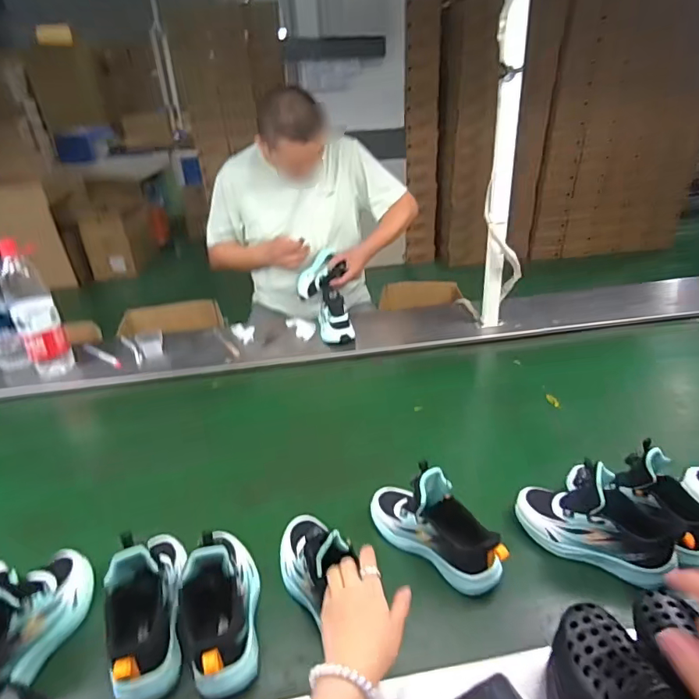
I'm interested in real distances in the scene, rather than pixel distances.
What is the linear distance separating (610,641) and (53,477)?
1033 mm

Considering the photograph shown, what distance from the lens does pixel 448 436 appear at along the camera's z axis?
1323 mm

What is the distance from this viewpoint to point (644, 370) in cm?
106.3

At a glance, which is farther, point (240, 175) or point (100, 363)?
point (240, 175)

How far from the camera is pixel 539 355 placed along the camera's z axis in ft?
3.809

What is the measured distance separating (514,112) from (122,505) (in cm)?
120.4

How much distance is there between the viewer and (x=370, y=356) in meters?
1.321

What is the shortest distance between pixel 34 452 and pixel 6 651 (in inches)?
22.57

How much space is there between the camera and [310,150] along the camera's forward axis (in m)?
1.288

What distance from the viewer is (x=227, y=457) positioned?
3.979 feet

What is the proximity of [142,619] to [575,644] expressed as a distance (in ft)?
1.682

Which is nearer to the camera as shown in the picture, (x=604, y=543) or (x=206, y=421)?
(x=604, y=543)

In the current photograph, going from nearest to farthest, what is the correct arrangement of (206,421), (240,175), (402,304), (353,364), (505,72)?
(505,72) → (206,421) → (353,364) → (240,175) → (402,304)

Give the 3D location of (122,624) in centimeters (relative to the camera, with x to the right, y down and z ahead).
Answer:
(-27.2, 33.2, 58.1)

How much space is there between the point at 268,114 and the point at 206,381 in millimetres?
674

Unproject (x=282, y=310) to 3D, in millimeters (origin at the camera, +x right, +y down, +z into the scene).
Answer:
(-206, -122, 1525)

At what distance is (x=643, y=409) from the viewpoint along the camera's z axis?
42.06 inches

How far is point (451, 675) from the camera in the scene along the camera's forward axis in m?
0.592

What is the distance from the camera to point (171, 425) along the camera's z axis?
1.158 m

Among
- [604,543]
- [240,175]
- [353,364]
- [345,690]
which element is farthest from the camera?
[240,175]

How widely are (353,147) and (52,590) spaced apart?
1.301 m

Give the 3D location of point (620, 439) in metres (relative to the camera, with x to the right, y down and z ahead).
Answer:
(0.620, 0.206, 1.071)

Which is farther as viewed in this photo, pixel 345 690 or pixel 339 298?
pixel 339 298
